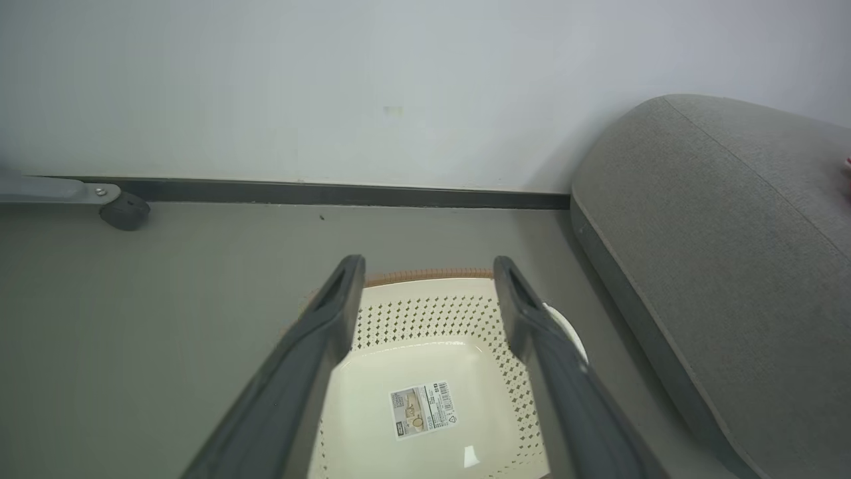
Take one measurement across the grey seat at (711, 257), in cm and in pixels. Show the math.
Real size ≈ 50.2 cm
Edges: (711, 97), (711, 446)
Apparent size = 446 - 97 = 349 px
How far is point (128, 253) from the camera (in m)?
0.50
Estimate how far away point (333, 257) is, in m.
0.57
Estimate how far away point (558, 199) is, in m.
0.75
